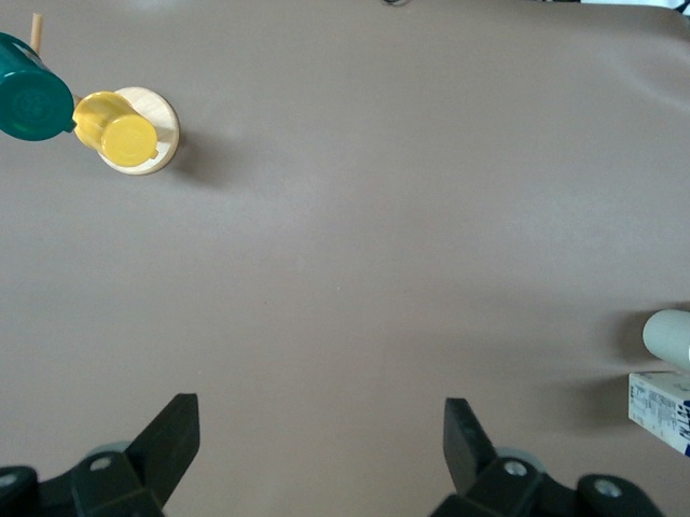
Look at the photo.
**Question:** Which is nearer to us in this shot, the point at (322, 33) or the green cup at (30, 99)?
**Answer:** green cup at (30, 99)

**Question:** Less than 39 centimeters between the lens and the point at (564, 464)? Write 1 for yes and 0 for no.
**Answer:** 0

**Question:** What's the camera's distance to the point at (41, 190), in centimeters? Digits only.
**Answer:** 64

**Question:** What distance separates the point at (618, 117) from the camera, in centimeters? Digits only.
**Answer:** 60

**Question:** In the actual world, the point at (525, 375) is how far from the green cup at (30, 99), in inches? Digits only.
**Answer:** 27

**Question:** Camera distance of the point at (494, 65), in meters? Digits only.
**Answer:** 0.61

